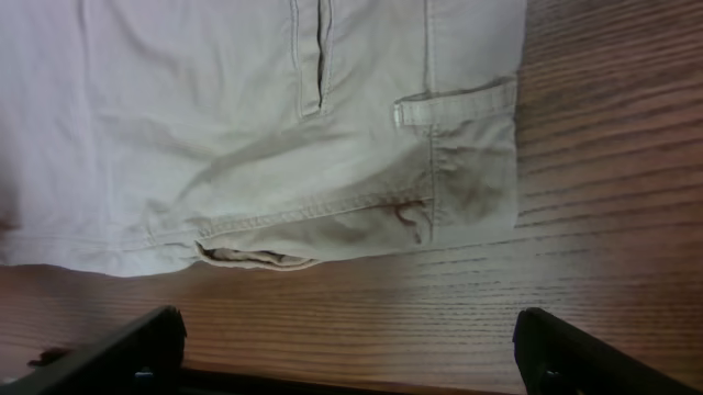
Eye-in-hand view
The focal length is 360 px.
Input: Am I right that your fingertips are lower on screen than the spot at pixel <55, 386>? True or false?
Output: False.
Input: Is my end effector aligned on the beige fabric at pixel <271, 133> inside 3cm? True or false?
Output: False.
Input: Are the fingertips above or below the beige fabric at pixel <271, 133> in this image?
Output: Below.
